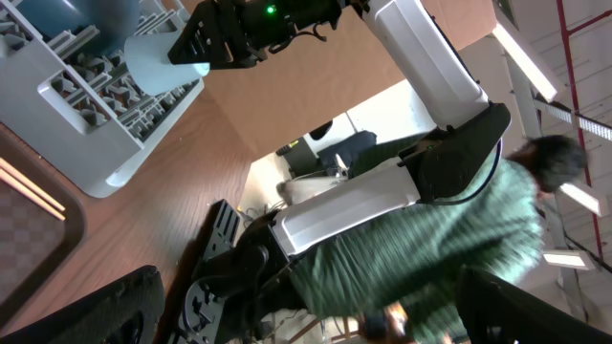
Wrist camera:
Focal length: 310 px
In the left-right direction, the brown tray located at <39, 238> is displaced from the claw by 269 millimetres to the left.
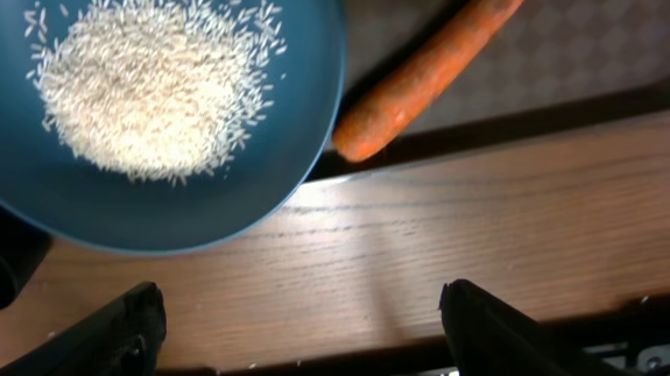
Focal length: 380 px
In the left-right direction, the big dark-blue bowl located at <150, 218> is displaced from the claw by 85 millimetres to the left.
